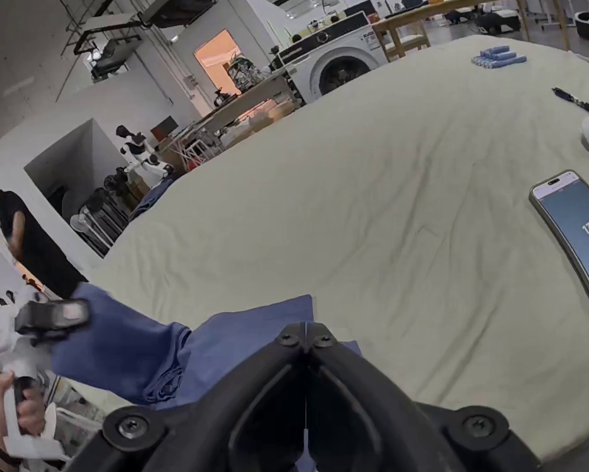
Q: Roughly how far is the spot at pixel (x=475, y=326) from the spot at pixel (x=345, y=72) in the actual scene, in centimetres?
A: About 159.9 centimetres.
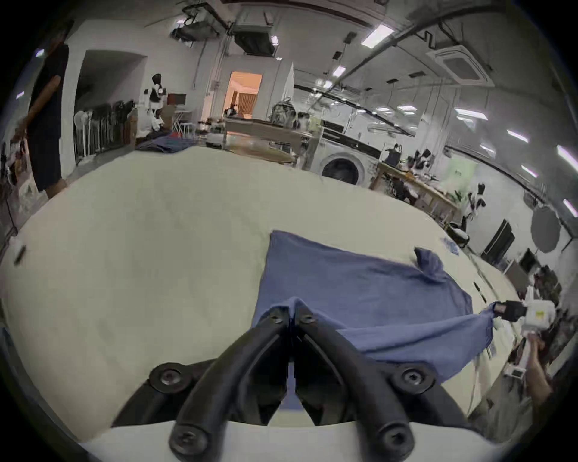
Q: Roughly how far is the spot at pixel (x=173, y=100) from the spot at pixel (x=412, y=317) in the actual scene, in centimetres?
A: About 585.9 centimetres.
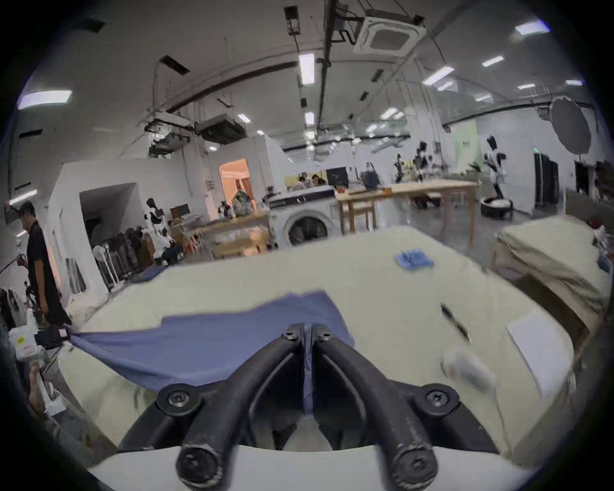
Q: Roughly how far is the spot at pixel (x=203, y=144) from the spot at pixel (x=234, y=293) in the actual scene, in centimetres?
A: About 718.8 centimetres.
